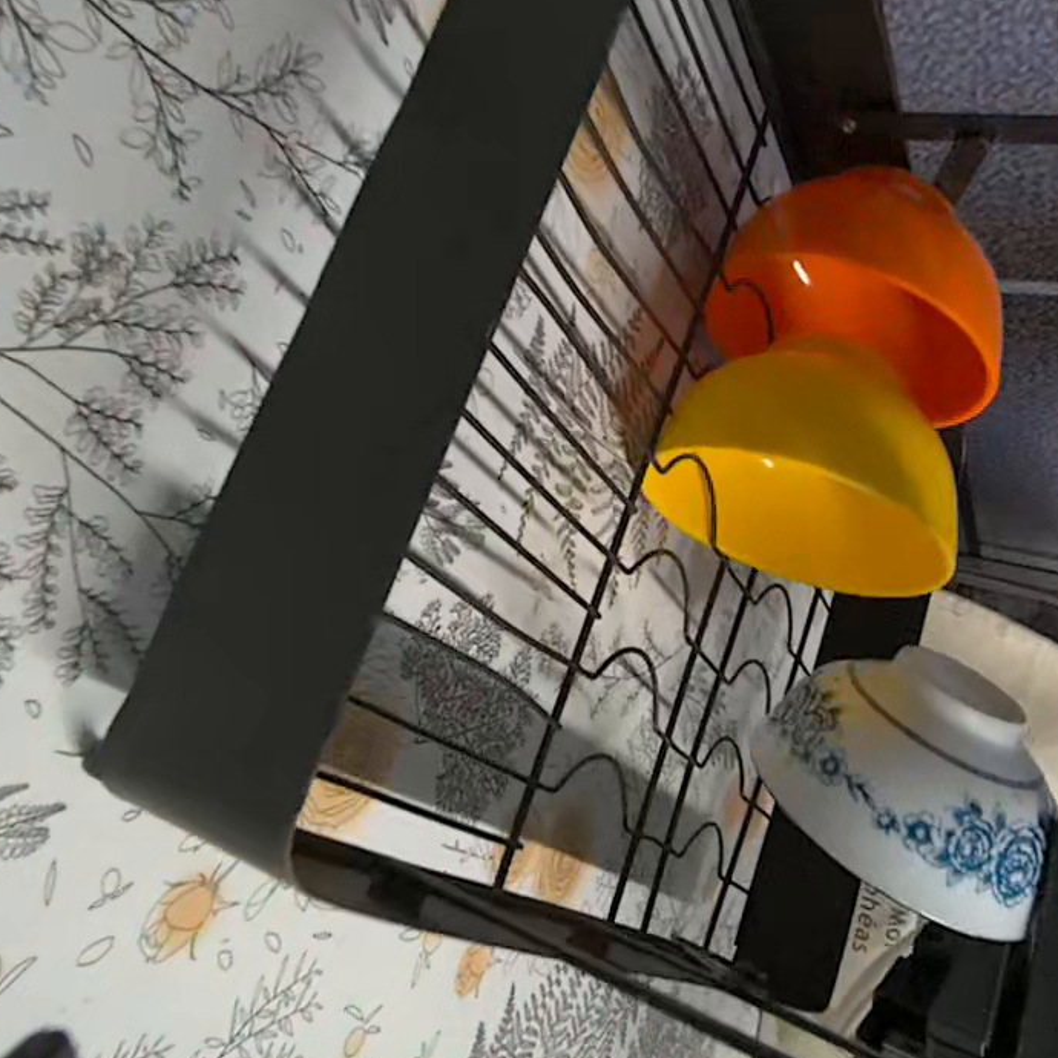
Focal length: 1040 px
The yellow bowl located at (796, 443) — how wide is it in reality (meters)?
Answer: 0.092
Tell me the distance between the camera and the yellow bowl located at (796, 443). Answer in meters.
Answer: 0.314
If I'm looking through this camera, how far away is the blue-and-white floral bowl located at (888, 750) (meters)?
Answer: 0.335
